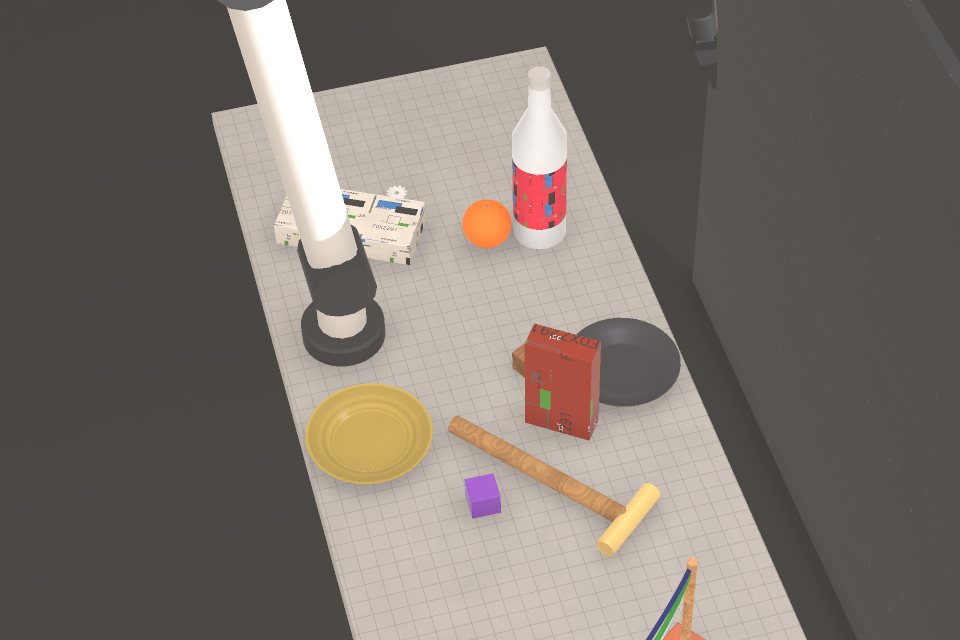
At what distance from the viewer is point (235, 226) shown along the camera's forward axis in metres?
3.949

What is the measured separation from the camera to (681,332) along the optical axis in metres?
3.752

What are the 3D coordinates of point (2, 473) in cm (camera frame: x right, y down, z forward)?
(-80.9, 26.0, 357.9)

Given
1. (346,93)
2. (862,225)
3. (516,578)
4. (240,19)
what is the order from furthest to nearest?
(346,93), (862,225), (516,578), (240,19)

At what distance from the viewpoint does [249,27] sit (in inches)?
95.60

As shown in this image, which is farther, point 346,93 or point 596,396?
point 346,93

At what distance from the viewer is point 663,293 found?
3814 millimetres

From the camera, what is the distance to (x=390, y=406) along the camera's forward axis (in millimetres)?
2818

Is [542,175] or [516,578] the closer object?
[516,578]

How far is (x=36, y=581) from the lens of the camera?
343.3 cm

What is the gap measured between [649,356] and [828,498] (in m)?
0.590

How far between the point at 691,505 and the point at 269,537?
3.261 feet

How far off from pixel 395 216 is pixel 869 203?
665mm

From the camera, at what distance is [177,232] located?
12.932 feet

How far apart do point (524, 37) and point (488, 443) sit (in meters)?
1.693

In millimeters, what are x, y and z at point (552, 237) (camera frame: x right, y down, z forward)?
(103, -117, 3001)

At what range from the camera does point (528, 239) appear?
3.003m
